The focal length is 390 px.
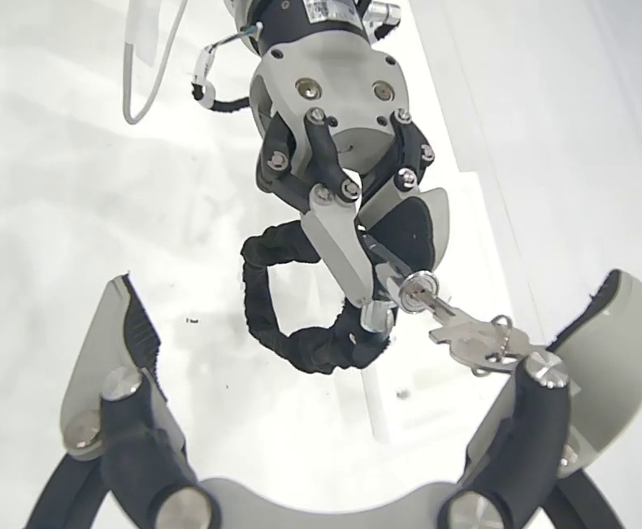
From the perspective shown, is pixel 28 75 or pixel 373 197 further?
pixel 28 75

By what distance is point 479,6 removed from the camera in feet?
4.916

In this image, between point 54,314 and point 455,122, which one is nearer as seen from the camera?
point 54,314

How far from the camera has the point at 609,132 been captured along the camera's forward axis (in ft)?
5.199

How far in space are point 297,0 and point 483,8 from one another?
68.98 inches

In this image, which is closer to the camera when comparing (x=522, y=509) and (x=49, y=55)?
(x=522, y=509)

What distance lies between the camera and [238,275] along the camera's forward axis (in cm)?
44.1

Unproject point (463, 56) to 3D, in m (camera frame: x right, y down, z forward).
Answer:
(0.540, -0.801, 1.418)

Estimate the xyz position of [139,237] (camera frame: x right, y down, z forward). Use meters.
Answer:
(-0.194, -0.029, 0.420)

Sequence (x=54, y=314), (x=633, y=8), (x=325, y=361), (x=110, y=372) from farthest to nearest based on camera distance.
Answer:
1. (x=633, y=8)
2. (x=54, y=314)
3. (x=325, y=361)
4. (x=110, y=372)

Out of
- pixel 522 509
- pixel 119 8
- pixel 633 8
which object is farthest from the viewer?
pixel 633 8

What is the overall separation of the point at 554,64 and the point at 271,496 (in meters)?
1.926

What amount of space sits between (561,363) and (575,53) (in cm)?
214.3

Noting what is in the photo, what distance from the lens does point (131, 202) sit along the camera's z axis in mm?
423

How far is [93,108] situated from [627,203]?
1.905 metres

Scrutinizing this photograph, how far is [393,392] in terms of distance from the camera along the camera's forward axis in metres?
0.439

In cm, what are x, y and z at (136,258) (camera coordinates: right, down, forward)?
(-19.5, -0.6, 41.6)

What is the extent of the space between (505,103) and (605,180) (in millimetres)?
553

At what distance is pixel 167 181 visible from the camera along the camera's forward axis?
437 millimetres

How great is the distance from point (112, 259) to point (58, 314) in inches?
2.82

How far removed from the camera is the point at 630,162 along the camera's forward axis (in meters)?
1.583

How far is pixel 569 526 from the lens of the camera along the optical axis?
0.075m

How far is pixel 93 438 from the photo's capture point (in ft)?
0.257
